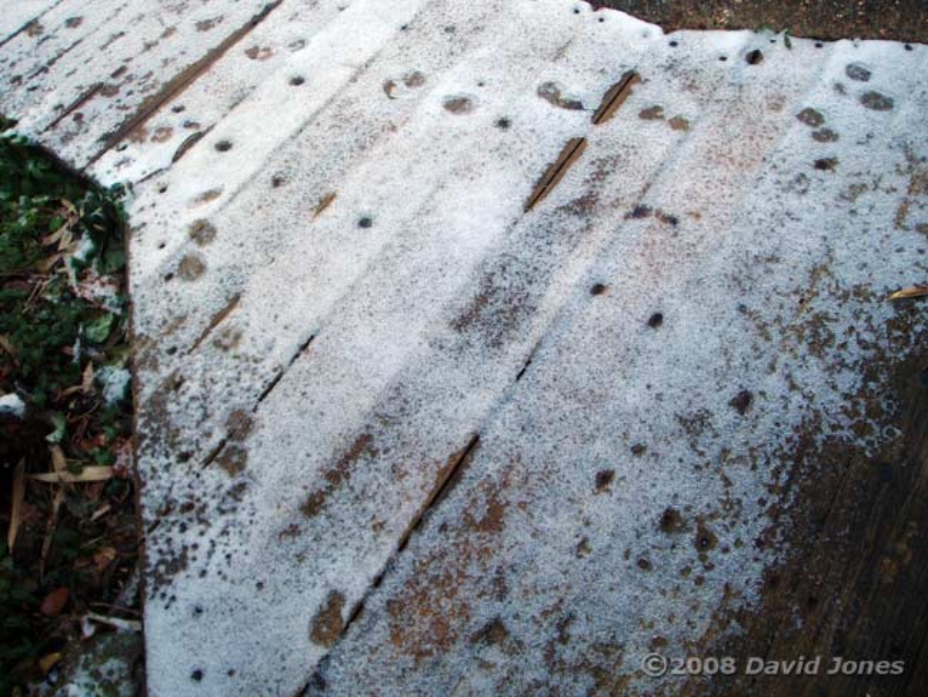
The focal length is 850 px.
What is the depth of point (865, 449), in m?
0.82
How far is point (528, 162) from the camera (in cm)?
102.0
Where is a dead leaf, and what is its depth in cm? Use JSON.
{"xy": [16, 503], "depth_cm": 91.3}
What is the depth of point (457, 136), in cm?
105.7
